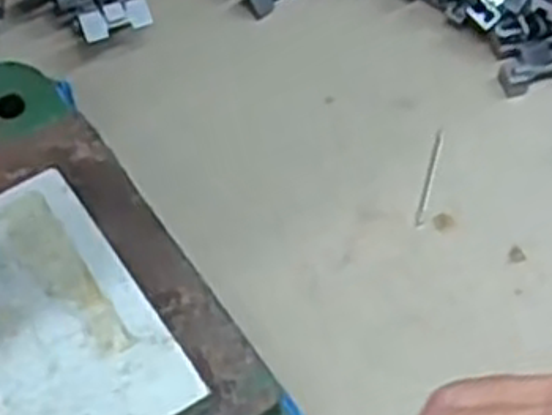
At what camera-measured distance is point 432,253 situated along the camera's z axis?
38.9cm

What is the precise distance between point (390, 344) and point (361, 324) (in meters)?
0.012

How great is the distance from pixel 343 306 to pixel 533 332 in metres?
0.066

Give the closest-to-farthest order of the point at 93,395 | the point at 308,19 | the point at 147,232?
the point at 93,395 < the point at 147,232 < the point at 308,19

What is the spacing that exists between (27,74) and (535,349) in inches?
8.20

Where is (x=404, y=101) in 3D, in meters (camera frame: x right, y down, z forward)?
(0.051, -0.042, 0.425)

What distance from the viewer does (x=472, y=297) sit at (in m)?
0.380

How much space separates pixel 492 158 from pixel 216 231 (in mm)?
110

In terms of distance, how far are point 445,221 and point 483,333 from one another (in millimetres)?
46

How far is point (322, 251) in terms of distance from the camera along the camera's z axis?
38.8 cm

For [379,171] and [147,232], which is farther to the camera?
[379,171]

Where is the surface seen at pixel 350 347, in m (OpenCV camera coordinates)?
(0.026, 0.049, 0.370)

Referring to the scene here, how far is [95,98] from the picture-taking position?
414 millimetres

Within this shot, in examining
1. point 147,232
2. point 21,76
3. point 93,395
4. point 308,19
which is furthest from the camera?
point 308,19

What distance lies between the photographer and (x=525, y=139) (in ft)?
1.365

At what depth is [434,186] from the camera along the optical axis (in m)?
0.402

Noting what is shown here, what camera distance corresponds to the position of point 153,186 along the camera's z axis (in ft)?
1.281

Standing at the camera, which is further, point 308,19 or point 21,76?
point 308,19

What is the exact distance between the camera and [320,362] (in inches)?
14.39

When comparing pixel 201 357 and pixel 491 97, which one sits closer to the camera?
pixel 201 357

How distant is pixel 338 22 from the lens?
0.446m

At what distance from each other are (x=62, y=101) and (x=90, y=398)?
13.4cm

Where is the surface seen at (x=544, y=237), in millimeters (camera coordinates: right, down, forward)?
(98, 11, 392)
